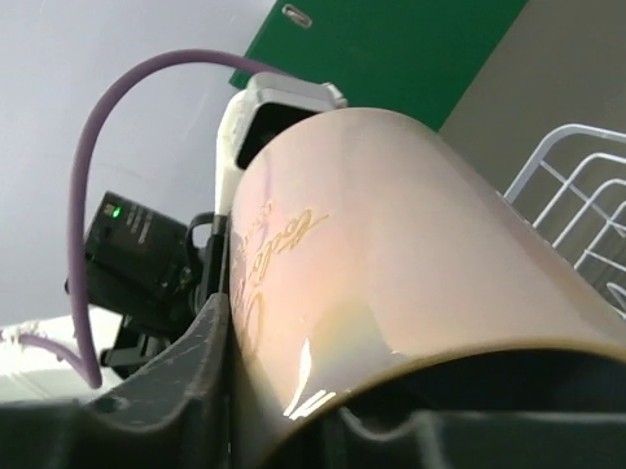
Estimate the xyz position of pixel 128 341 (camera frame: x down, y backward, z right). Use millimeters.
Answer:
(74, -344, -128)

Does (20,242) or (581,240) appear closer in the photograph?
(581,240)

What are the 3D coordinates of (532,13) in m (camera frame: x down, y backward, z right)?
(-0.293, -0.687, 0.290)

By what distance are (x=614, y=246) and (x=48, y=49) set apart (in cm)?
68.7

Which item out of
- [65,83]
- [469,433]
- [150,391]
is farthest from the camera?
[65,83]

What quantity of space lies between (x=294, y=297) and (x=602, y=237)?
1.441 ft

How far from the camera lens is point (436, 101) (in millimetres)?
725

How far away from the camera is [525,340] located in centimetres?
7.8

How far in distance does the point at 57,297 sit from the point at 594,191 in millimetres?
728

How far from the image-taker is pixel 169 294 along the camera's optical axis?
0.291 metres

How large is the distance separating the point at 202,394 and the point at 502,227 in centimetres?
6.8

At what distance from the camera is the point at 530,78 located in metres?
0.630

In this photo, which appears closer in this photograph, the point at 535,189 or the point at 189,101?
the point at 535,189

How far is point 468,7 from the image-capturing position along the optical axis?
69.4cm

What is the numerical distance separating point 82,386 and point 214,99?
484 millimetres

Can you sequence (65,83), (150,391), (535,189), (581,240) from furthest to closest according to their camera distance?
1. (65,83)
2. (535,189)
3. (581,240)
4. (150,391)

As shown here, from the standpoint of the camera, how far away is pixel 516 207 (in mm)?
554

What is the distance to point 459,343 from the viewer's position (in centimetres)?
7.8

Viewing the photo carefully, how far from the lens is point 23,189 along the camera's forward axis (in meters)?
0.696

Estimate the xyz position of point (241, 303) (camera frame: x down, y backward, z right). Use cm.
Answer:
(1.6, -11.8, -1.7)

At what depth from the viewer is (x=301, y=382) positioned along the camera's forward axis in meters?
0.083

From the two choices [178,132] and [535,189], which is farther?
[178,132]

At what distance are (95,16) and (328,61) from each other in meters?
0.314
